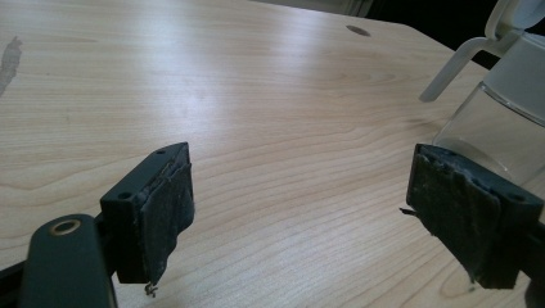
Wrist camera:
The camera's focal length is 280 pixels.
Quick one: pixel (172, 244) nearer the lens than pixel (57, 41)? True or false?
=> True.
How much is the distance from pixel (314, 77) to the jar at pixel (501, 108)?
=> 16.5 cm.
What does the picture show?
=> A black two-fingered gripper is open above a light wood-grain table, with a clear container with a white top partly visible at the right.
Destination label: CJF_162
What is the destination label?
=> It's CJF_162.
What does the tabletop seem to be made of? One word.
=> Wood
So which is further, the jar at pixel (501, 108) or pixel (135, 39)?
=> Pixel (135, 39).
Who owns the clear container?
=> The photo can't show who owns it.
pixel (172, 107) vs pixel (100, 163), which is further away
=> Pixel (172, 107).
